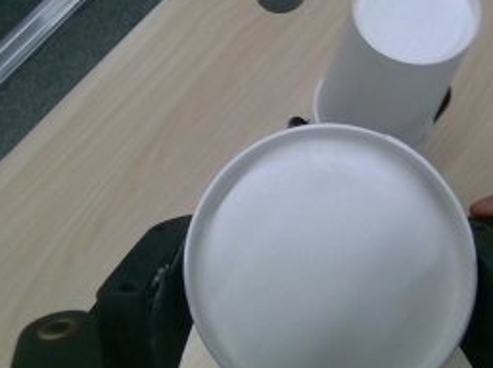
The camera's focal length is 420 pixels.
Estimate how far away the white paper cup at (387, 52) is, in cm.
19.1
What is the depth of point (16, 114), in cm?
110.1
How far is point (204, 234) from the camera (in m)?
0.09
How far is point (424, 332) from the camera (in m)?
0.08
